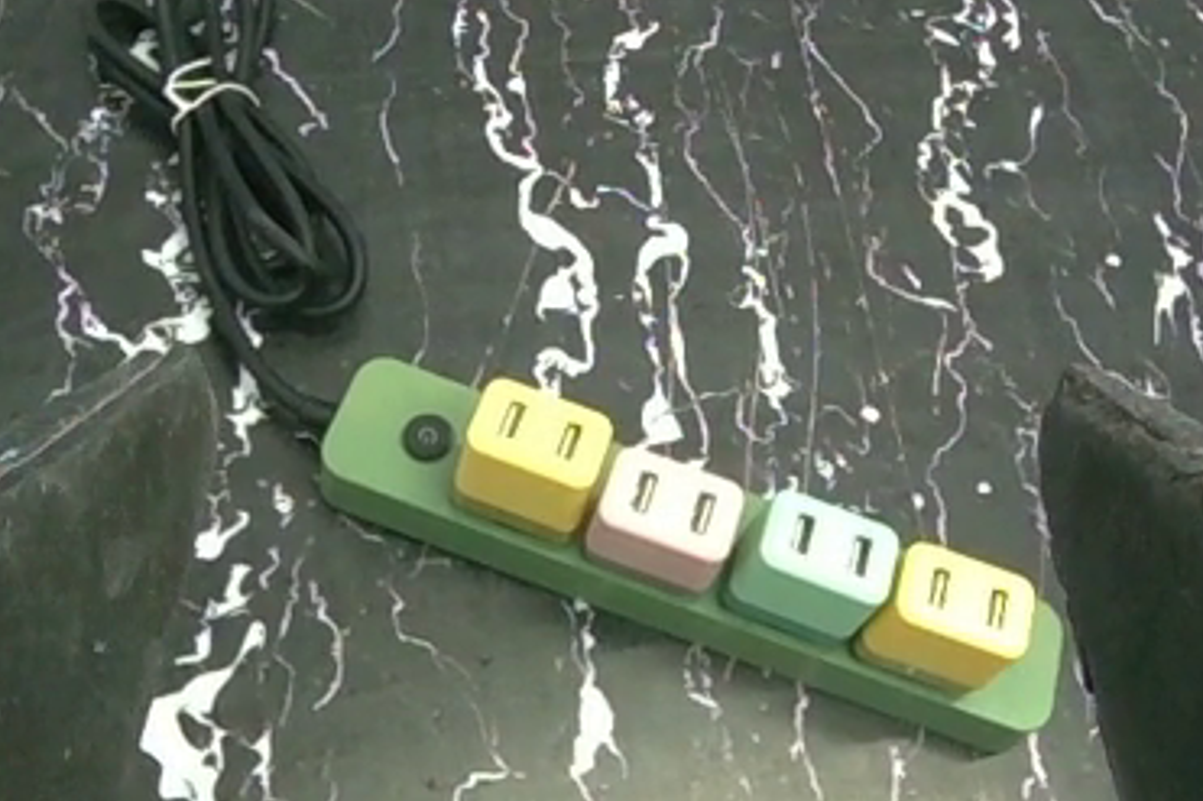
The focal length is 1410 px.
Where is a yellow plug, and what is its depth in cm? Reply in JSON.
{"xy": [543, 439], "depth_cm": 41.0}
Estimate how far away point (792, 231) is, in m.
0.560
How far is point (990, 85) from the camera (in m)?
0.620
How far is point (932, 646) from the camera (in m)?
0.411
